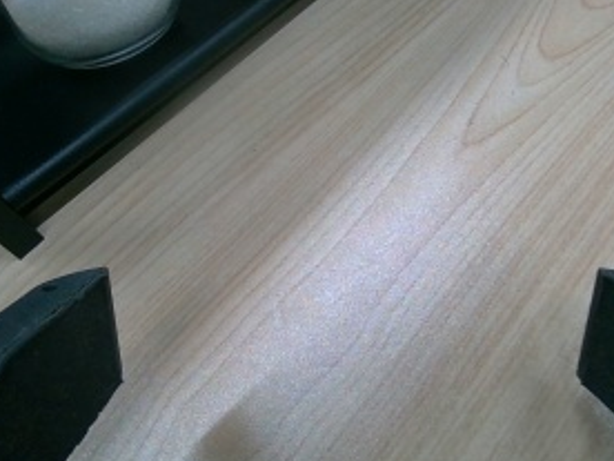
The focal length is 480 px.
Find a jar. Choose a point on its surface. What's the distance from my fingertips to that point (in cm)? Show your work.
Where the fingertips would meet: pixel (339, 291), depth ≈ 11.4 cm
Jar: pixel (87, 30), depth ≈ 16.9 cm
Ahead = object depth - fingertip depth = 16.9 - 11.4 = 5.5 cm
Right of the fingertips ≈ -8.4 cm
Down from the fingertips ≈ -8.8 cm
Straight-line distance = √(ahead² + right² + down²) = √(5.5² + (-8.4)² + (-8.8)²) = 13.4 cm
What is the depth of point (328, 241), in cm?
13.3
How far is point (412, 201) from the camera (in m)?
0.134
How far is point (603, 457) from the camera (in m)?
0.092
